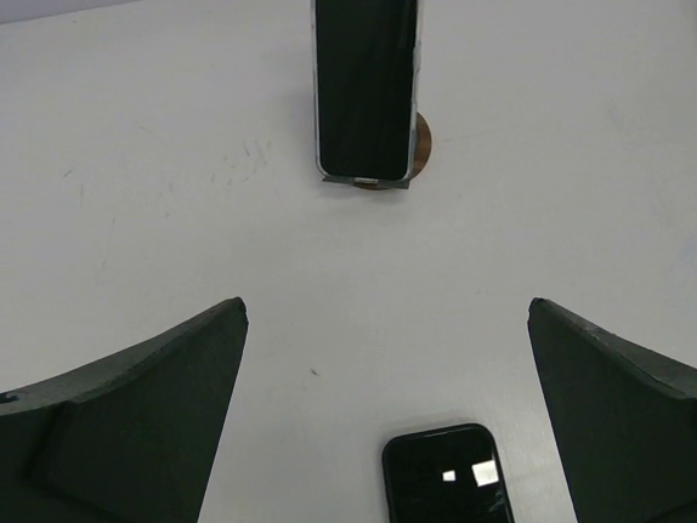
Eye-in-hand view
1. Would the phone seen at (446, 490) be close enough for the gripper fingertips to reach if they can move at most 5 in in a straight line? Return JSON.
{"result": false}
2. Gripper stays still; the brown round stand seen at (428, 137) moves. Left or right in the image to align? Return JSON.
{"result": "left"}
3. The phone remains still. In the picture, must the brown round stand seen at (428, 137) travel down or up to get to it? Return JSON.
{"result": "down"}
